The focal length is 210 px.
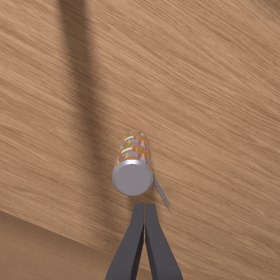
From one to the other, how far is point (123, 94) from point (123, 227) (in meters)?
0.28

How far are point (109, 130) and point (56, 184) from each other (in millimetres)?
158

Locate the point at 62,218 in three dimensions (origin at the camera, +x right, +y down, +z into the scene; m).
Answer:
(-0.164, 0.165, 0.442)

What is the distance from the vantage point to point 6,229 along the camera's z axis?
126.3 cm

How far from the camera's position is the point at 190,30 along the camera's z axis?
327 mm

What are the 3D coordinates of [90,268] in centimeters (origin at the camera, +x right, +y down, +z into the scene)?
(-32.1, 83.9, 135.9)

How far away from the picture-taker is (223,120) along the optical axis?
1.223 feet

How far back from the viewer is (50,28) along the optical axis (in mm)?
329

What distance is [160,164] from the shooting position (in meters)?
0.40

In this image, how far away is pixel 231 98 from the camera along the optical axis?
14.19 inches

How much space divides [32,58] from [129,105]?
0.17m

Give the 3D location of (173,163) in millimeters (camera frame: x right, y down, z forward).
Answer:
(65, 46, 401)

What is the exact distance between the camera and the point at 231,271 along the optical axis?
0.49 metres

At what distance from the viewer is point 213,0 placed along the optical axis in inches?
12.37

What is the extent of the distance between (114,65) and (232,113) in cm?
22.1

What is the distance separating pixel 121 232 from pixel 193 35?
40.6 centimetres

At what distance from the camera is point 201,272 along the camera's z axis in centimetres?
48.9
